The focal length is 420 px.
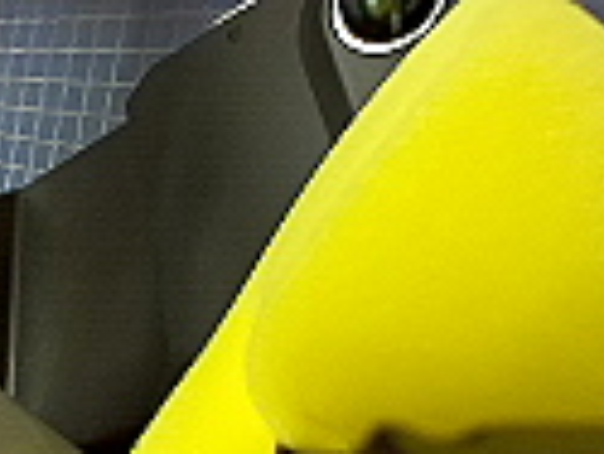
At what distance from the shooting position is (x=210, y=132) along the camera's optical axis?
9.78 inches

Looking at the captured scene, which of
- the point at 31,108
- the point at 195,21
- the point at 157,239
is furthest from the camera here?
the point at 31,108

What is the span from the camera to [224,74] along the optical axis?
0.25 metres

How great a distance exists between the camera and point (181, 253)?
242 mm

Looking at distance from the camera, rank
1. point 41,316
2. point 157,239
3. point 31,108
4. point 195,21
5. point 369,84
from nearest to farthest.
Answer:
point 369,84
point 157,239
point 41,316
point 195,21
point 31,108

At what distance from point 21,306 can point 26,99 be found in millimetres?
535

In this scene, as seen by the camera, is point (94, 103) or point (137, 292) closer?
point (137, 292)

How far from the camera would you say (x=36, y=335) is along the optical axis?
32.1 centimetres

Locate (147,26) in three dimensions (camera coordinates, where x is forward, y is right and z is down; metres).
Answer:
(0.619, -0.234, -0.305)

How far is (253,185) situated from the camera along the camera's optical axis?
23.0cm

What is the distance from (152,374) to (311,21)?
236 mm

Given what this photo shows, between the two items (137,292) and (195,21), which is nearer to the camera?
(137,292)

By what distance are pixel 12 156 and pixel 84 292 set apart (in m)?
0.56

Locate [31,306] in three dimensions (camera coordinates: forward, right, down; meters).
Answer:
(0.333, -0.229, 0.068)

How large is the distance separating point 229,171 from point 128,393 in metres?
0.17

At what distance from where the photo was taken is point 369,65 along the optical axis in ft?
0.69

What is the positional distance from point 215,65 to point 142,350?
0.19 metres

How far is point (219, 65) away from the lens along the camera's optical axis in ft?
0.83

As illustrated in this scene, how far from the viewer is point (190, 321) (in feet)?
0.76

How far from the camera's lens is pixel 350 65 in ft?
0.71

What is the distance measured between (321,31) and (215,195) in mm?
105

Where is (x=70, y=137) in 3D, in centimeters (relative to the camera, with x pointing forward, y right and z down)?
(66.2, -38.4, -14.9)

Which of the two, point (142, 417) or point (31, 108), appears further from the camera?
point (31, 108)
